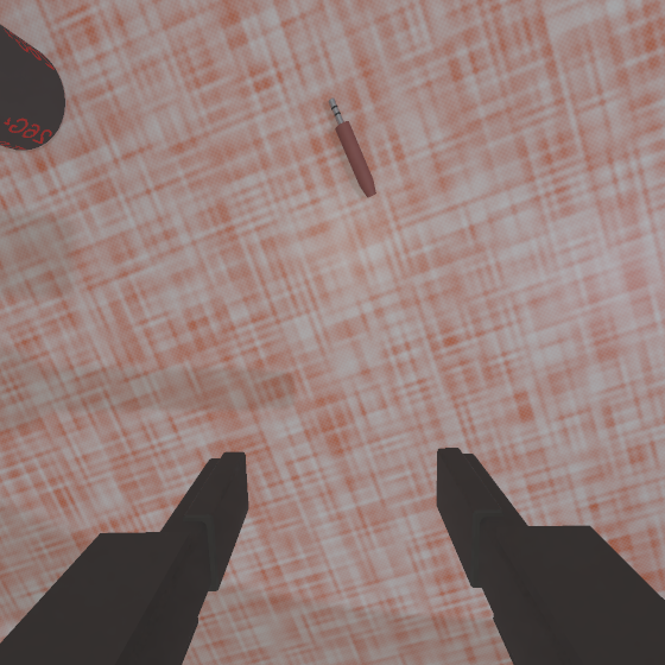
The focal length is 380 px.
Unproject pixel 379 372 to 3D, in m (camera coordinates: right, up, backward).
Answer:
(0.027, -0.023, -0.225)

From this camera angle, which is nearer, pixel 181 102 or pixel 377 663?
pixel 181 102

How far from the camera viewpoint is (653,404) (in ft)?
0.72

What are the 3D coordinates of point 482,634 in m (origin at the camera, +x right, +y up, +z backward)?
(0.098, -0.198, -0.251)

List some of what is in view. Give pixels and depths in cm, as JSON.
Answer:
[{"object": "plug", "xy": [353, 152], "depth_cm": 19.8}]

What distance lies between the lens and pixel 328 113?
0.20 metres

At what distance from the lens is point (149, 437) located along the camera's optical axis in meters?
0.24

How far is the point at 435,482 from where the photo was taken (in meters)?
0.23

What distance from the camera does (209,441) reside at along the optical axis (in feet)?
0.78

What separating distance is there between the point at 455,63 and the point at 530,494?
0.24 meters

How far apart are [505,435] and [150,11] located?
0.30m

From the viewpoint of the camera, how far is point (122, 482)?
9.63 inches

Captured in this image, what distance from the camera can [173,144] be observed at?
209 millimetres

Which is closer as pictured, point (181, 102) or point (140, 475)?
point (181, 102)

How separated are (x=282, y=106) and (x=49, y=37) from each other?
0.13 meters

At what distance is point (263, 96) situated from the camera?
203 millimetres

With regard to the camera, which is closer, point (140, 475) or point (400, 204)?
point (400, 204)
